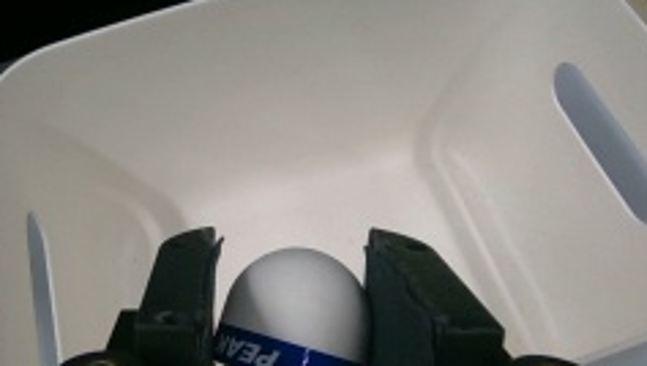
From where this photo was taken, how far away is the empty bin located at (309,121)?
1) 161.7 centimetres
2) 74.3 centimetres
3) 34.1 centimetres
3)
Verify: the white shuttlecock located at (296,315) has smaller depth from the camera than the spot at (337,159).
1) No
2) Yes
2)
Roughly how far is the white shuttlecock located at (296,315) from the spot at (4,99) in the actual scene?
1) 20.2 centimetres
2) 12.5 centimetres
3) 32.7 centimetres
1)
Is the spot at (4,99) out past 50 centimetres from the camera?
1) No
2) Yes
1)
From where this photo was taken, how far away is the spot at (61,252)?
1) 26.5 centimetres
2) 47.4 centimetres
1)
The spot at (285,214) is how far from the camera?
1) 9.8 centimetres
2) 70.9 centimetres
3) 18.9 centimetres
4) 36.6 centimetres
4)
